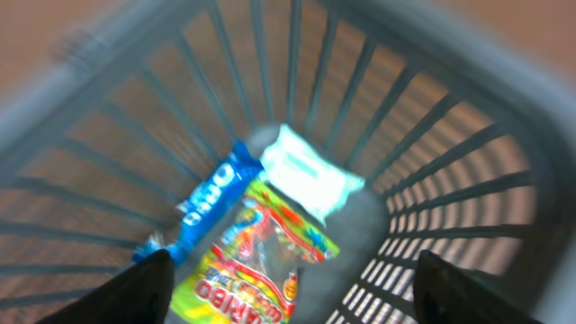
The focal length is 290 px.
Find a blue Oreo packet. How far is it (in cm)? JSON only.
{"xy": [219, 192], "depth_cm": 37.5}
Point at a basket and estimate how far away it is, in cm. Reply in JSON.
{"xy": [420, 107], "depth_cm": 23.5}
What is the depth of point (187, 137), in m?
0.321
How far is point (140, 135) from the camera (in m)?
0.265
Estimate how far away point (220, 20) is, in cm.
25.4
